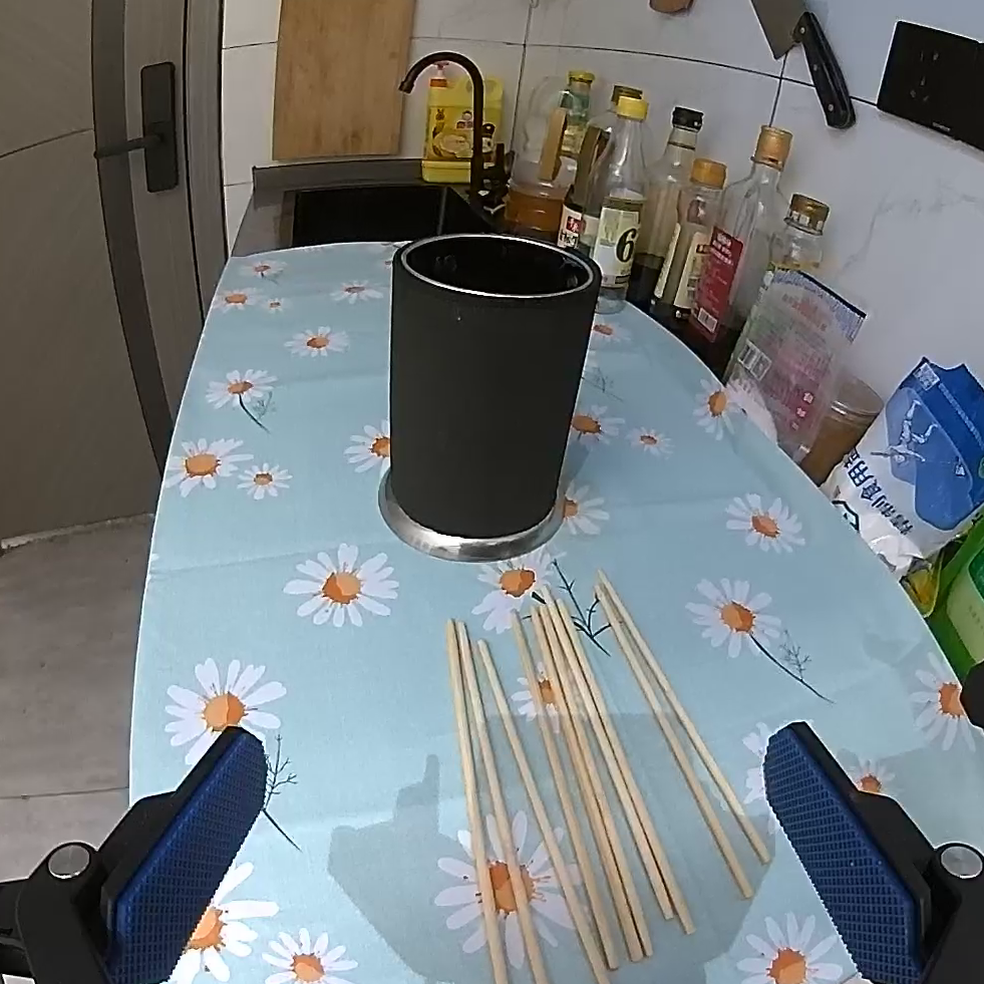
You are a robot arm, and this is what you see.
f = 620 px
the black cylindrical utensil holder width (real): 10.0 centimetres
measured depth of the daisy-print tablecloth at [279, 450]: 41.4 centimetres
the cutting board at [344, 74] to the black cylindrical utensil holder at [486, 385] dist: 106.5 centimetres
the black cylindrical utensil holder depth value: 28.9 centimetres
